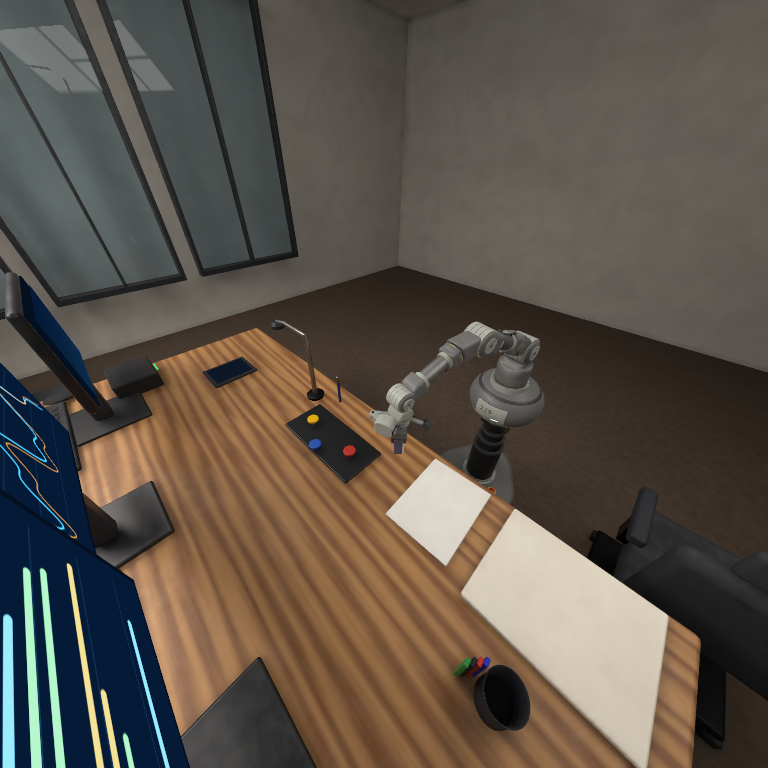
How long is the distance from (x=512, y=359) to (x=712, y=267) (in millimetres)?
3671

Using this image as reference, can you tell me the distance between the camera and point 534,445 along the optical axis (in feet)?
7.444

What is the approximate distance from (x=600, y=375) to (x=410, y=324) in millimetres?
2235

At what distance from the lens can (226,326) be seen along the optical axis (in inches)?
148.71

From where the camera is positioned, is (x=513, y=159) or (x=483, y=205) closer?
(x=513, y=159)

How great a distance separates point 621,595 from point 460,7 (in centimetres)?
596.5

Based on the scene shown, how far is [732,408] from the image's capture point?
264.5 centimetres

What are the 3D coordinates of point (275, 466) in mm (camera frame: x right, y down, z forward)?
(-442, 336, 1166)

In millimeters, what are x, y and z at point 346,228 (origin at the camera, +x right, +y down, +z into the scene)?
(-623, -2583, 4752)

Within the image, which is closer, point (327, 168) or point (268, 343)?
point (268, 343)

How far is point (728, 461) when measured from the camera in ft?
7.128

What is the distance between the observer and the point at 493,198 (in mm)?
4232

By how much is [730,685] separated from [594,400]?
1.928 m

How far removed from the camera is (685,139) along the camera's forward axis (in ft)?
9.265

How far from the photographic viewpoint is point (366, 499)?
1.058m

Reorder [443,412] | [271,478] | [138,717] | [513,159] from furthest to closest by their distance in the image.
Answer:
1. [513,159]
2. [443,412]
3. [271,478]
4. [138,717]

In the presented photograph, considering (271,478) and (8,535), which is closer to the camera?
(8,535)

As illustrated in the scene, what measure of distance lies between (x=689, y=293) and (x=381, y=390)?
370.7 centimetres

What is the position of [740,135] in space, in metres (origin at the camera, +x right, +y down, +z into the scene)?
(3.248, -2.264, 2.606)

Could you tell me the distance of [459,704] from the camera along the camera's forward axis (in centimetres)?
66.3

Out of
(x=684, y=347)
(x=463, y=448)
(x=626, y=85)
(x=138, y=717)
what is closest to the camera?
(x=138, y=717)

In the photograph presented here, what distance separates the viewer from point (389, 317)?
13.314ft

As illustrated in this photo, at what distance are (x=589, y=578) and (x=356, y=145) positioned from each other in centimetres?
544.3
